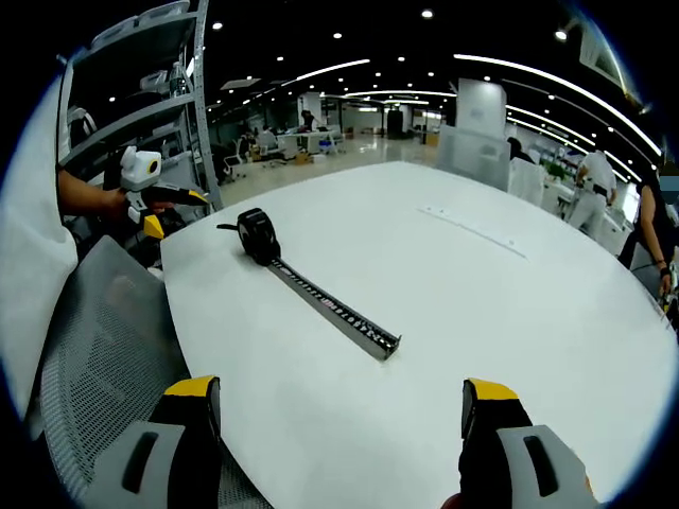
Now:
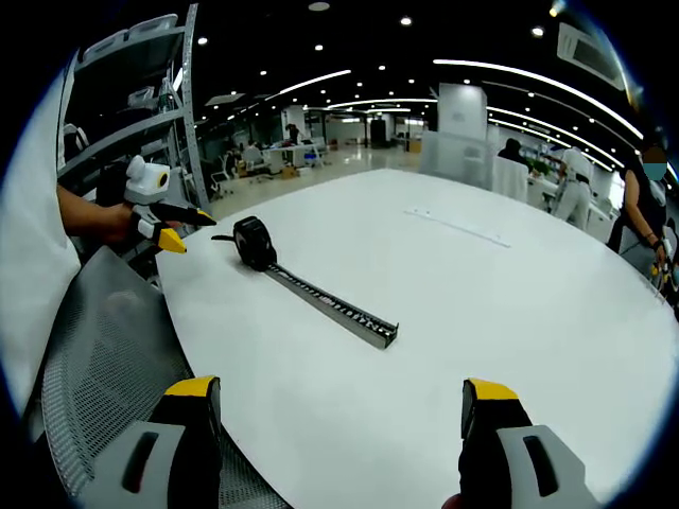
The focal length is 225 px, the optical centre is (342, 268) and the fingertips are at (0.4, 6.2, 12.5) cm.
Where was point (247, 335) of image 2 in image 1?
[245, 335]
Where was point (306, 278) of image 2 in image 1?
[308, 277]
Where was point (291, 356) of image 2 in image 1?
[288, 361]
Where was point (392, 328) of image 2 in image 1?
[394, 340]
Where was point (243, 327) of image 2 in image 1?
[242, 325]
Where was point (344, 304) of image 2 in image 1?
[346, 309]
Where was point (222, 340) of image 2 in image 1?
[220, 339]
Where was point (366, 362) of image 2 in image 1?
[366, 372]
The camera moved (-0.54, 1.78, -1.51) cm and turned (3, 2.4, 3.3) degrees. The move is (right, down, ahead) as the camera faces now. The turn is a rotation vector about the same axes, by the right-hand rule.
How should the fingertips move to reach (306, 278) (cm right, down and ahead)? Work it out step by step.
Match in image 1: (308, 277)
Lens distortion: small
Without the rotation = (308, 277) rotated by (-3, -2.4, -3.3) degrees = (299, 291)
Disparity in y = 291 - 278 = 13 px
Pixels from centre = 291 - 268 = 23 px
Depth = (focal length * move down - pixels from centre * move ahead) / disparity = (225 * 1.78 - 23 * (-1.51)) / 13 = (400.5 - (-34.73)) / 13 = 435.23 / 13 = 33.5 cm
Right of the camera ~ -5.5 cm
Down from the camera ~ 1.4 cm
From the fingertips = (right, down, depth) - fingertips = (-5.5, 1.4, 33.5) - (0.4, 6.2, 12.5) = (-5.9, -4.8, 21.0) cm
Between the fingers? no
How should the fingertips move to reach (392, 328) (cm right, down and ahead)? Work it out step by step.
Match in image 1: (394, 340)
Lens distortion: small
Without the rotation = (394, 340) rotated by (-3, -2.4, -3.3) degrees = (389, 350)
Disparity in y = 350 - 328 = 22 px
Pixels from centre = 350 - 268 = 82 px
Depth = (focal length * move down - pixels from centre * move ahead) / disparity = (225 * 1.78 - 82 * (-1.51)) / 22 = (400.5 - (-123.82)) / 22 = 524.32 / 22 = 23.8 cm
Right of the camera ~ 5.5 cm
Down from the camera ~ 6.6 cm
From the fingertips = (right, down, depth) - fingertips = (5.5, 6.6, 23.8) - (0.4, 6.2, 12.5) = (5.1, 0.4, 11.3) cm
Between the fingers? no
